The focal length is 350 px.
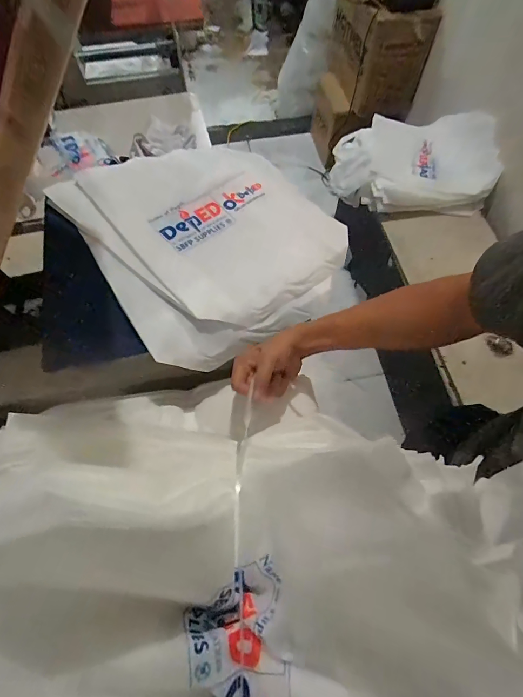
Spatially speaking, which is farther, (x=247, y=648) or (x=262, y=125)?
(x=262, y=125)

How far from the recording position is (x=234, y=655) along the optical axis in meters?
0.28

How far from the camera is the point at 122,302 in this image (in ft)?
1.80

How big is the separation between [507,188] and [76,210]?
148.6 centimetres

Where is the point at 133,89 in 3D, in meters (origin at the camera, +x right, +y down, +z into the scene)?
(-0.424, -0.859, 1.173)

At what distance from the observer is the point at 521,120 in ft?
4.18

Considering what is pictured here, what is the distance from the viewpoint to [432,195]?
1234 millimetres

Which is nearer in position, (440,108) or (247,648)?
(247,648)

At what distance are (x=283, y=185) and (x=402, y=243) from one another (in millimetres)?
709

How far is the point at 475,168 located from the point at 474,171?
15 millimetres

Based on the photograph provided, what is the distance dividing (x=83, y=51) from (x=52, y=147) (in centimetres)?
45.0

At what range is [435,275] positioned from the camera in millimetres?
1232

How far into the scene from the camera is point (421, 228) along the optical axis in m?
1.24

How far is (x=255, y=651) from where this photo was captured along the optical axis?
10.84 inches

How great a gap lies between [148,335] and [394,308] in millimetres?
352

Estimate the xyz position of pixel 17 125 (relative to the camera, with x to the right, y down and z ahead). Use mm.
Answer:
(-163, -149, 236)

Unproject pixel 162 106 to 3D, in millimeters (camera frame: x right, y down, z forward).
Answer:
(-270, -664, 970)

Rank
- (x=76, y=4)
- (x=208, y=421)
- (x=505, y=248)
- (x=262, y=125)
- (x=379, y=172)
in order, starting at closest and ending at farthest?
(x=76, y=4) → (x=505, y=248) → (x=208, y=421) → (x=379, y=172) → (x=262, y=125)

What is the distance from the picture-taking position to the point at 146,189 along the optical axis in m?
0.64

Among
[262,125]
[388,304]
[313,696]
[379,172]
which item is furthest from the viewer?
[262,125]

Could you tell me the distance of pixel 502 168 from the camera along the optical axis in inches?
49.81

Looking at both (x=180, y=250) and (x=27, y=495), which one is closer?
(x=27, y=495)

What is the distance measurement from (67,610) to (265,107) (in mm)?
2457
